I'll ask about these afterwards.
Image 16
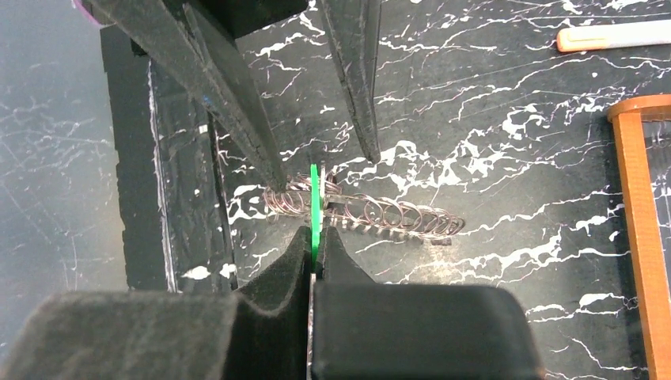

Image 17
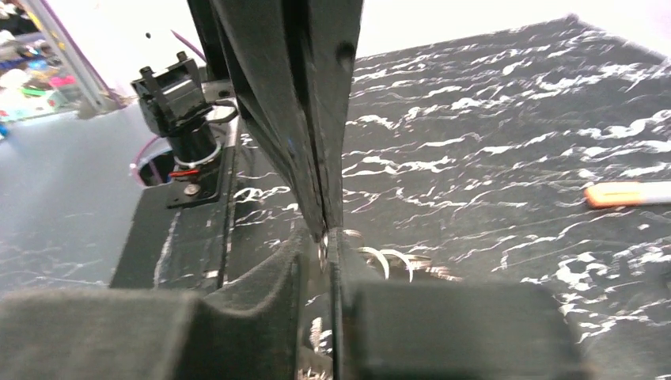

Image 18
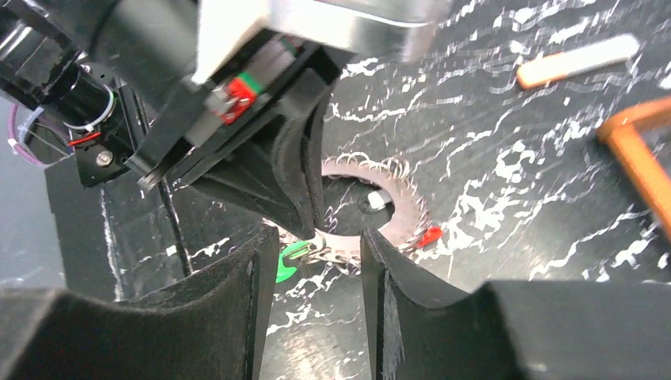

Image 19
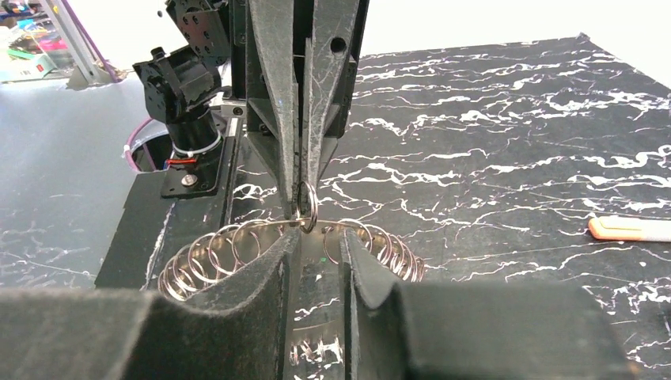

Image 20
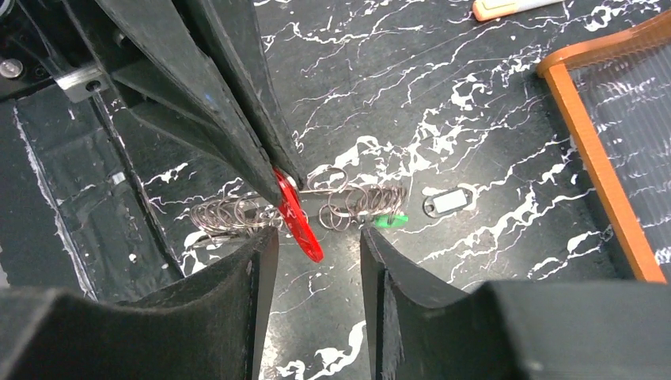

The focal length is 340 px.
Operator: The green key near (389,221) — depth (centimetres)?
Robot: 32.3
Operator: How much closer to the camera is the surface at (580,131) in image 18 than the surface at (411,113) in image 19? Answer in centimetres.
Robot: 20.6
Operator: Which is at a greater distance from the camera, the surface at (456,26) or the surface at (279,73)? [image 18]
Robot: surface at (456,26)
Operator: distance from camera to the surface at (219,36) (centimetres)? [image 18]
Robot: 9.3
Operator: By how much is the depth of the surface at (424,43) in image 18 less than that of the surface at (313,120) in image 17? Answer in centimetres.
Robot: 5.5
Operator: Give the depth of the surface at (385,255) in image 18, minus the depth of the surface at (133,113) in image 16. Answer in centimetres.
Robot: -30.8
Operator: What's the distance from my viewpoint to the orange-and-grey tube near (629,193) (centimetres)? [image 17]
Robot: 34.2
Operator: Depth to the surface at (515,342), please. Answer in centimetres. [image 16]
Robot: 3.1
